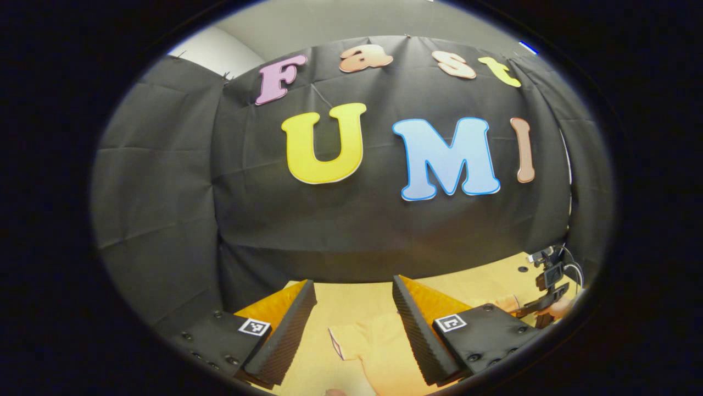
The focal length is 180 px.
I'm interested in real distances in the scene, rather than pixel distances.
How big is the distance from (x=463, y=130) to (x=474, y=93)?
0.327 metres

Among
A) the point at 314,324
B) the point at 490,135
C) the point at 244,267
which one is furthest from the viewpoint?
the point at 244,267

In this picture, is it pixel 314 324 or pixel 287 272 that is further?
pixel 287 272

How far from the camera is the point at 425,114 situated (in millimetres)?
613

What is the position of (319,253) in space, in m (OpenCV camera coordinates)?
(-0.130, 0.242, 0.680)

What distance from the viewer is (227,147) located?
792mm

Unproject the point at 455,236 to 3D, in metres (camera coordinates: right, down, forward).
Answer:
(0.412, 0.159, 0.597)

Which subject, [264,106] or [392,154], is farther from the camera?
[264,106]

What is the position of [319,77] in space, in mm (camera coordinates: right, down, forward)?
(-177, -801, 752)

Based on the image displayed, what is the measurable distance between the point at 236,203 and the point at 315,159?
48.2cm

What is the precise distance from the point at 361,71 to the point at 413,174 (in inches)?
28.31

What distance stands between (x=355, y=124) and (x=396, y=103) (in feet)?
0.727

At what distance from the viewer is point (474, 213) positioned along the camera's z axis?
22.53 inches

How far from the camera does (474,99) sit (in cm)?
55.1

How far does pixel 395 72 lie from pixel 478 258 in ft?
3.565

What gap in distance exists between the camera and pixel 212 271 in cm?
65.0

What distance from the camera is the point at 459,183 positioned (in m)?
0.575

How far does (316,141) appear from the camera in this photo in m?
0.708

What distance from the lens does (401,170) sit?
0.633 m

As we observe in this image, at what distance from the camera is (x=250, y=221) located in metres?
0.736

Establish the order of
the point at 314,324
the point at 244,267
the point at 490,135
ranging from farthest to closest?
the point at 244,267 > the point at 490,135 > the point at 314,324

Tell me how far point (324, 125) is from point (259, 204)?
504 mm

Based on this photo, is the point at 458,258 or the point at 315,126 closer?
the point at 458,258
